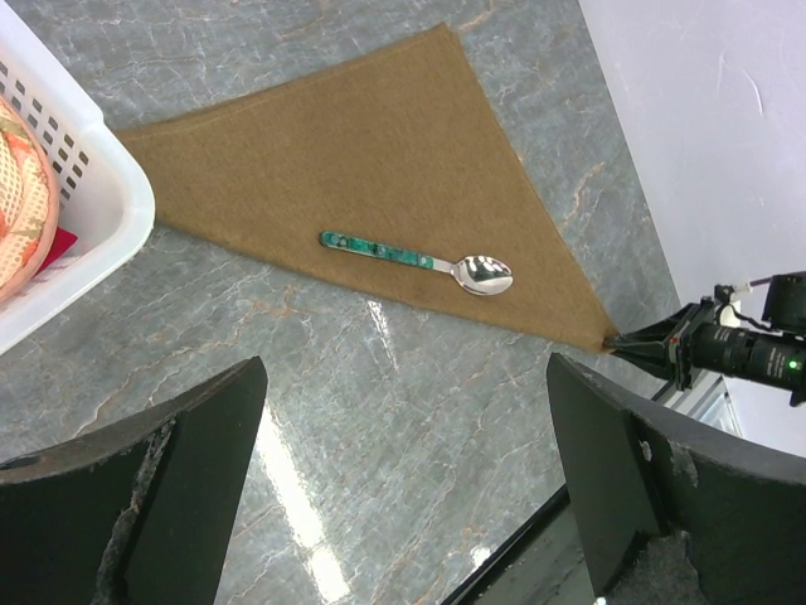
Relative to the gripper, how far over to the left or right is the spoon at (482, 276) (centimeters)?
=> Approximately 7.7cm right.
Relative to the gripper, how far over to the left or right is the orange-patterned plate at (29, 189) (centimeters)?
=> Approximately 19.7cm left.
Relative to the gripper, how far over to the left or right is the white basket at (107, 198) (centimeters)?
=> Approximately 16.0cm left.
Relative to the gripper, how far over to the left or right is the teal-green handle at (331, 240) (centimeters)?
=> Approximately 6.5cm left.
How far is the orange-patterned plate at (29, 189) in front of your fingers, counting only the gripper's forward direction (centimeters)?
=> About 12.8cm, forward only.
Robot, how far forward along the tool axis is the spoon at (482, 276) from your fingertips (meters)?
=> The spoon at (482, 276): 0.266m.
